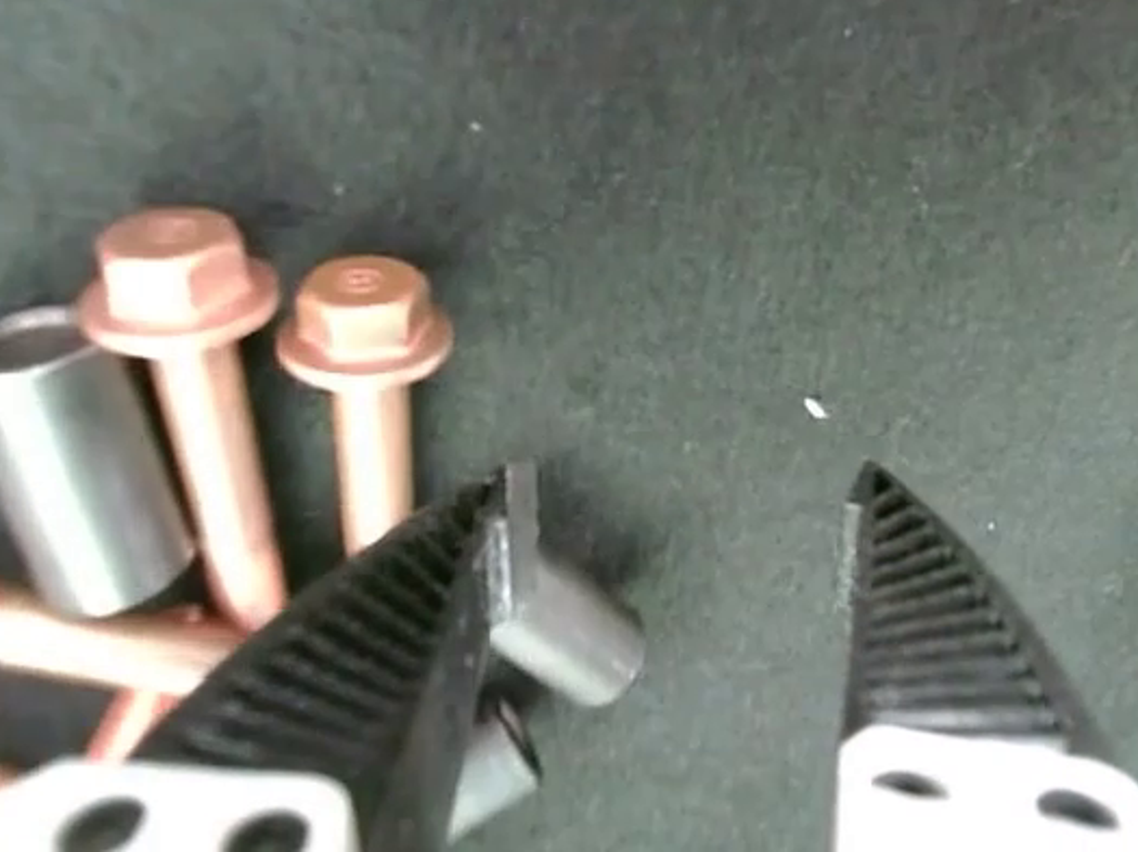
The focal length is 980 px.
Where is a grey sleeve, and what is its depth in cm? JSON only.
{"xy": [63, 460], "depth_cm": 12.4}
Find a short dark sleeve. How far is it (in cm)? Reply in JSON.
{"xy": [569, 627], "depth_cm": 16.6}
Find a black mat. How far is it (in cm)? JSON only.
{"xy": [805, 96], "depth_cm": 15.1}
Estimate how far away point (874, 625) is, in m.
0.10
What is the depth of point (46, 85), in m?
0.12
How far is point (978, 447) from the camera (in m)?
0.20
